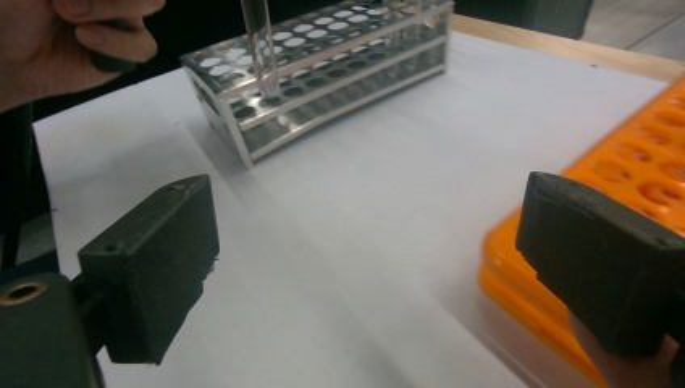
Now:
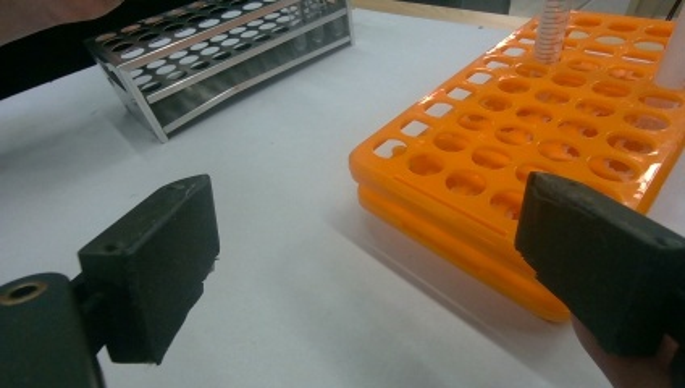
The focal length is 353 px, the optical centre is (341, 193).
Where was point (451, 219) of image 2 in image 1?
hidden
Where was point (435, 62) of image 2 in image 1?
[543, 104]
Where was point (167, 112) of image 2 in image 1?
[256, 138]
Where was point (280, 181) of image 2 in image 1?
[377, 236]
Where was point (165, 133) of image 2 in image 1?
[251, 159]
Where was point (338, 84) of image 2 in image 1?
[433, 121]
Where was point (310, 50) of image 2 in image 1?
[402, 79]
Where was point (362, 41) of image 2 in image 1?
[456, 69]
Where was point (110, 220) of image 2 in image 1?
hidden
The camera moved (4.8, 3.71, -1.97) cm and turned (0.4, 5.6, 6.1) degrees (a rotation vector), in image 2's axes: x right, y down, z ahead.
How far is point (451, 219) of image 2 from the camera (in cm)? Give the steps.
Match in image 1: hidden, so can't triangulate
Depth by eye ≈ 14.9 cm
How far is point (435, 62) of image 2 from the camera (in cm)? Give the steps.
Match in image 1: (543, 104)
Lens distortion: small
Corrected for the turn = (543, 104) rotated by (-0.4, -5.6, -6.1) degrees = (490, 93)
Disparity in x = 490 − 435 = 55 px
Pixels from centre = 490 − 341 = 149 px
Depth = (focal length × move right − pixels from centre × move ahead) ÷ disparity = (353 × 4.8 − 149 × (-1.97)) ÷ 55 = (1694.4 − (-293.53)) ÷ 55 = 1987.93 ÷ 55 = 36.1 cm
